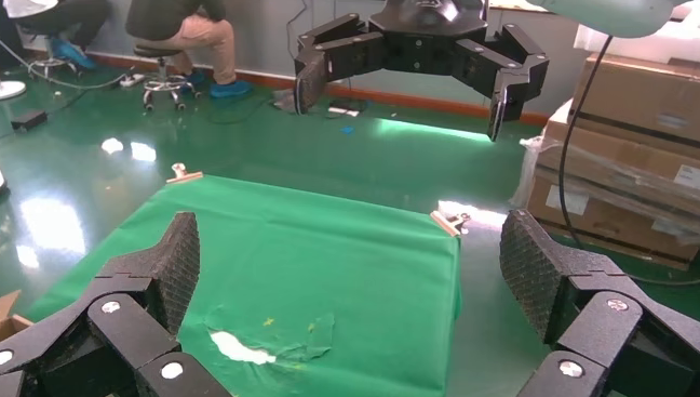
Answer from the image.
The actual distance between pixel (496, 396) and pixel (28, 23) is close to 13.9 feet.
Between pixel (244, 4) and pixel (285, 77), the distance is 1.9 feet.
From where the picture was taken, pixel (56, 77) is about 12.2 feet away.
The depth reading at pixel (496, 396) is 5.0 feet.
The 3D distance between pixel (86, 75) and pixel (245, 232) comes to 12.4 feet.
